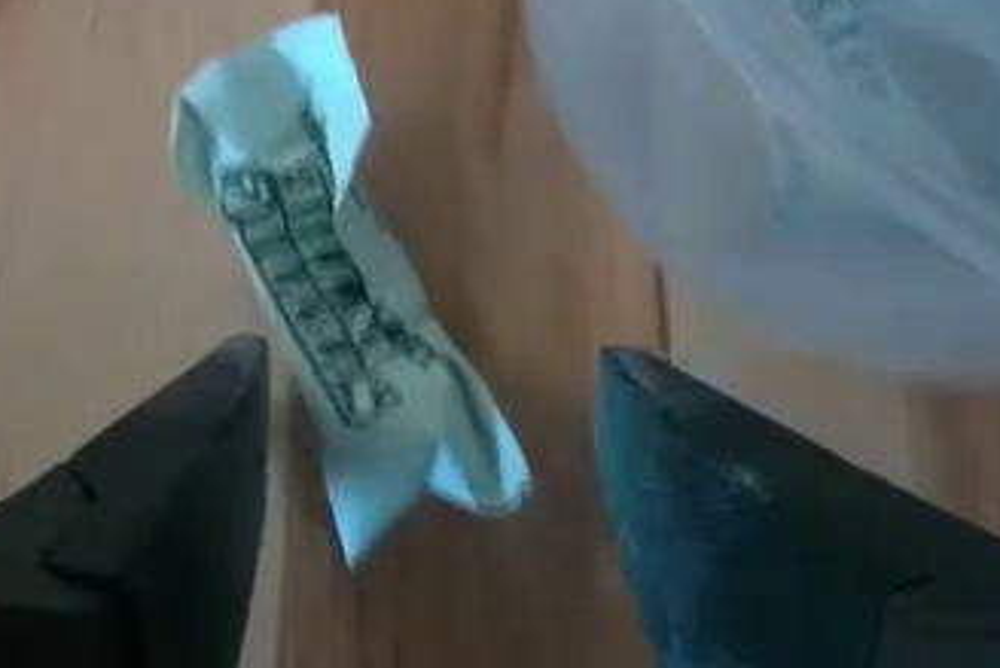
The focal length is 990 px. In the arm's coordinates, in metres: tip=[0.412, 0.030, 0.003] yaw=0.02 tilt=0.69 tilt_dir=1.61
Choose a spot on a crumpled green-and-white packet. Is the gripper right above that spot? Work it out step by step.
Crumpled green-and-white packet: at (336, 291)
Spot straight below the gripper: (448, 399)
Gap right in the picture: about -0.012 m
Gap up in the picture: about 0.011 m
Picture right, in the arm's axes = (cos(yaw), sin(yaw)) = (cos(0.02), sin(0.02)) = (1.000, 0.020)
Picture up, in the arm's axes = (-sin(yaw), cos(yaw)) = (-0.020, 1.000)
Move = gap right * picture right + gap up * picture up = -0.012 * (1.000, 0.020) + 0.011 * (-0.020, 1.000) = (-0.012, 0.011) m
Target = tip + move = (0.412, 0.030) + (-0.012, 0.011) = (0.400, 0.041) m
Distance to move = sqrt((-0.012)^2 + 0.011^2) = 0.016 m
Lined up (within 0.02 m)? 0.016 < 0.02, so yes
